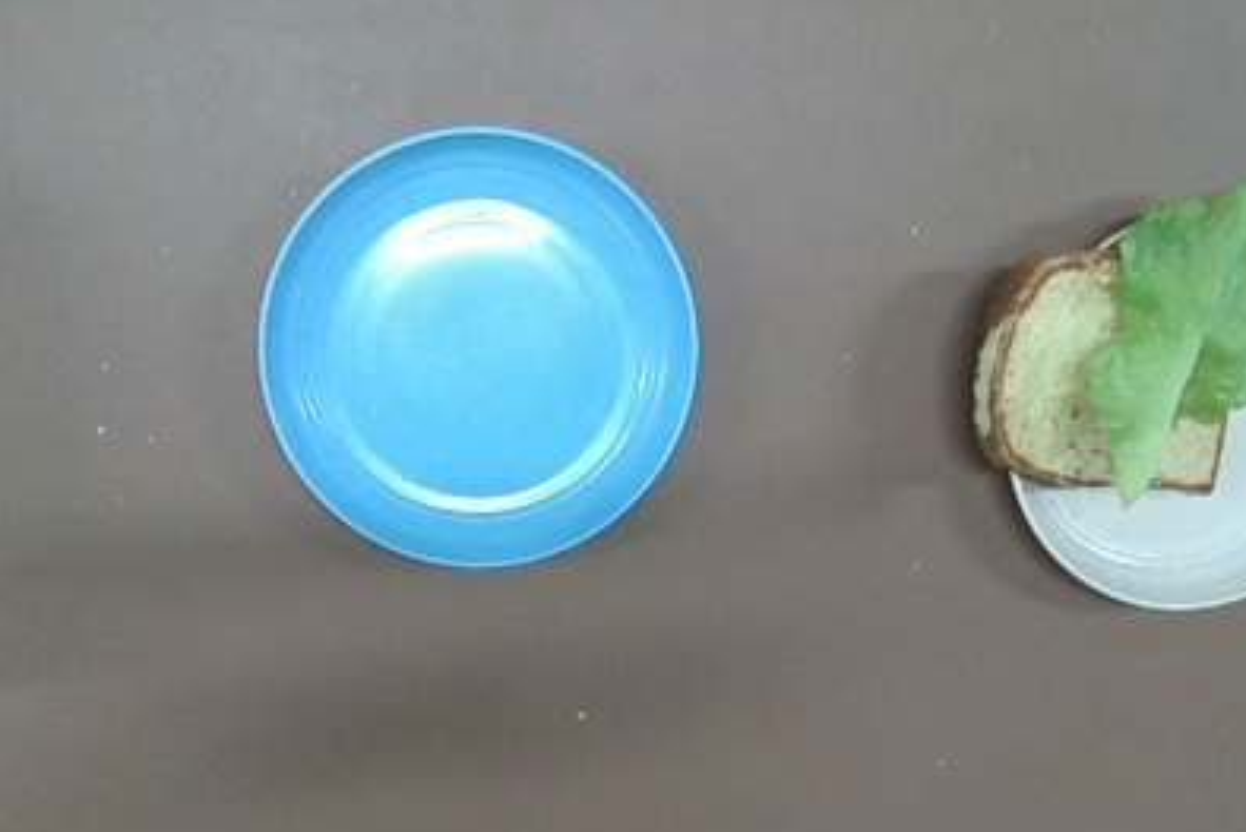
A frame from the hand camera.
Prompt: Looking at the picture, what's the actual width of the blue plate seen at [479, 349]?
Response: 19.9cm.

Prompt: I want to know how far the blue plate seen at [479, 349] is from the green lettuce leaf seen at [1209, 264].
Response: 33.0cm.

Prompt: From the camera, how far is the green lettuce leaf seen at [1209, 264]?
Response: 54.3cm.

